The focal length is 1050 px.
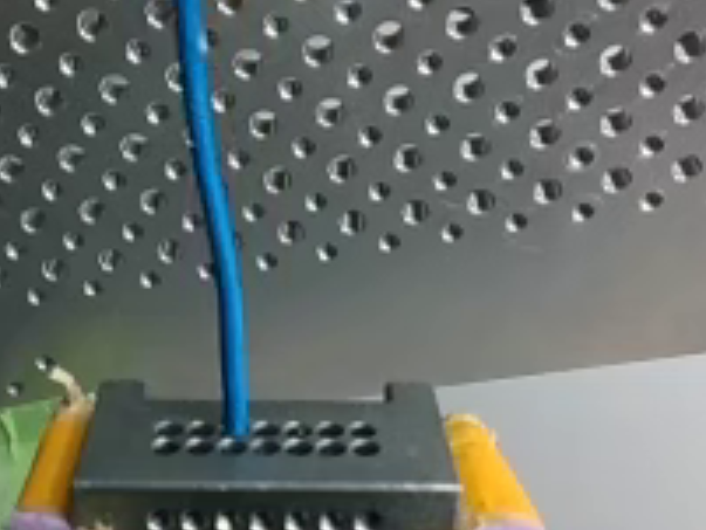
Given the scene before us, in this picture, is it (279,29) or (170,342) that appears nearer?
(279,29)

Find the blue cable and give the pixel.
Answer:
[208, 156]

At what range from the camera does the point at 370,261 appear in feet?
1.138

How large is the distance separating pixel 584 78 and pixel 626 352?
0.110m

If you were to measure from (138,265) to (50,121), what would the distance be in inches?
2.30

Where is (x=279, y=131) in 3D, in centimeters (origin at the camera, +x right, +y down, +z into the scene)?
(-2.2, -4.0, 31.5)

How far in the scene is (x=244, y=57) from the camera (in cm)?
30.1

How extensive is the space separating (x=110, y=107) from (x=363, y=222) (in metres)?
0.087

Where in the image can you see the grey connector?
(268, 454)

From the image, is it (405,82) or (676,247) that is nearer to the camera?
(405,82)

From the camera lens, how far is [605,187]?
0.335 m

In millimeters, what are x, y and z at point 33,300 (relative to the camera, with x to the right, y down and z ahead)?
(-109, 12, 353)

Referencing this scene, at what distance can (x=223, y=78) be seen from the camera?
30.3 centimetres

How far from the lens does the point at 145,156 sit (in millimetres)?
318

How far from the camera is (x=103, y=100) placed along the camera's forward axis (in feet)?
1.003

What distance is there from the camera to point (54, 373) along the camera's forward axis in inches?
14.38

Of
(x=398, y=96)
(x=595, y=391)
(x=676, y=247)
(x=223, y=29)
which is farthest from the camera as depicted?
(x=595, y=391)

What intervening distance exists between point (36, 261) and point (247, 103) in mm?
92

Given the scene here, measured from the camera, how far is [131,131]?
1.025ft
